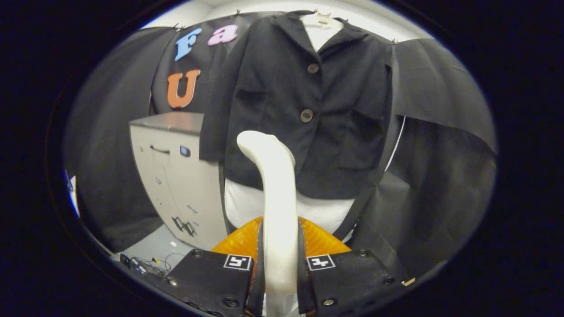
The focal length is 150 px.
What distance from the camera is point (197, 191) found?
449mm

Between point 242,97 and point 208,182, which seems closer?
point 242,97

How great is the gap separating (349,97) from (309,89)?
9.0 cm

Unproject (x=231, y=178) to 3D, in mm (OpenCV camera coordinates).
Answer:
(-130, 60, 356)

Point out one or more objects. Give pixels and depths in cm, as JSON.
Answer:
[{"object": "jacket", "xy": [306, 112], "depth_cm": 28.5}]

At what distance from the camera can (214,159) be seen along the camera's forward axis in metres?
0.35

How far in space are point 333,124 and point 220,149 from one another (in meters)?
0.27

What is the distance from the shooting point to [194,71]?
0.65 meters

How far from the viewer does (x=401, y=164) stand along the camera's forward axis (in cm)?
68.7

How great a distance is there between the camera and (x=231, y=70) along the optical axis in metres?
0.28

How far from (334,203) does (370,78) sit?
0.39 metres

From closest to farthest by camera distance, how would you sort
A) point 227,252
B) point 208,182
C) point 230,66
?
point 227,252, point 230,66, point 208,182

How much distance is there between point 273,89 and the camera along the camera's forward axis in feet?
0.92

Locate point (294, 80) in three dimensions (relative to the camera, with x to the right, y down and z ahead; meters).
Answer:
(0.027, -0.191, 0.269)

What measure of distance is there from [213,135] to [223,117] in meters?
0.06

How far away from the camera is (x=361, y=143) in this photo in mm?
303

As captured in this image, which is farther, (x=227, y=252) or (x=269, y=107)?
(x=269, y=107)

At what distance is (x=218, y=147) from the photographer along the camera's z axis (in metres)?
0.34
